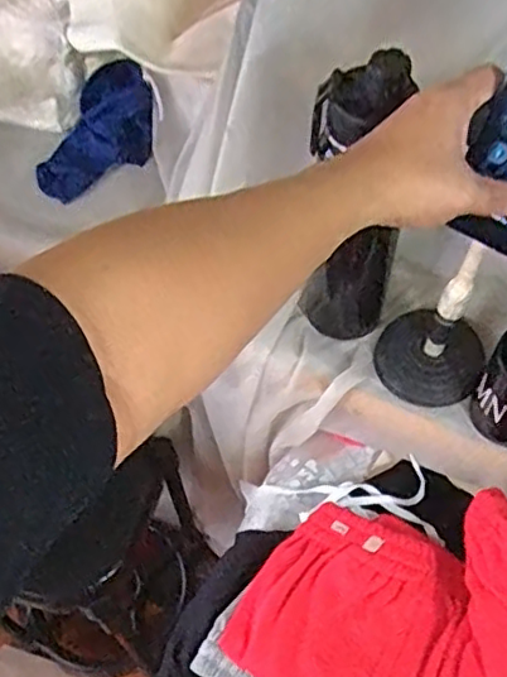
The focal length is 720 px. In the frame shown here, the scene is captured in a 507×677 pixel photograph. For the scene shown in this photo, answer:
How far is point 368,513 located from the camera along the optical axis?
0.761 m

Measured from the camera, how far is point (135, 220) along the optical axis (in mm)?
347

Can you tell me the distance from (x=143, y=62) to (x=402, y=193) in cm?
53.9

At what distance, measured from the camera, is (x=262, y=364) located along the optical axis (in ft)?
2.569

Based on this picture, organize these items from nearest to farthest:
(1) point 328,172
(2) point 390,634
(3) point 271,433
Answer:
(1) point 328,172 < (2) point 390,634 < (3) point 271,433

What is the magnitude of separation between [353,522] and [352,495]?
5.3cm

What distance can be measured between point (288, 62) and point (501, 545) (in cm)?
45.3

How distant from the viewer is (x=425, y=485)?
780mm

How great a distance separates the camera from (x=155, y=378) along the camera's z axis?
320mm

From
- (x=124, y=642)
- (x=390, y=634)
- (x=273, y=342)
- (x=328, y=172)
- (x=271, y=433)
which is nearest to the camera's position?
(x=328, y=172)

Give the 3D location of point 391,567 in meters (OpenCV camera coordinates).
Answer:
(0.137, 0.226, 0.680)

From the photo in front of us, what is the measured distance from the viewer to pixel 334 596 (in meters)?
0.665

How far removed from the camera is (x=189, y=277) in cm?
33.6

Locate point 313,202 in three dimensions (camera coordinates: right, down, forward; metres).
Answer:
(0.032, -0.067, 0.412)

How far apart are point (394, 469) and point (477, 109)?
0.427 meters

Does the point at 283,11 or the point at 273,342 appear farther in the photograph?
the point at 273,342

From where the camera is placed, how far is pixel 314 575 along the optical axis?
2.236 feet

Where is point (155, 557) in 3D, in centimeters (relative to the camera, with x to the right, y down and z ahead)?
(-18.5, 41.7, 130.9)

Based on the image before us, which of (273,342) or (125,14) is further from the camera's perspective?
(125,14)

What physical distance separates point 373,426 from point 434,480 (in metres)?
0.092

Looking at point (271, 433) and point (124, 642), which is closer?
point (271, 433)

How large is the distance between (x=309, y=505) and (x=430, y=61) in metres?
0.434

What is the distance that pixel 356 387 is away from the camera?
0.744 meters
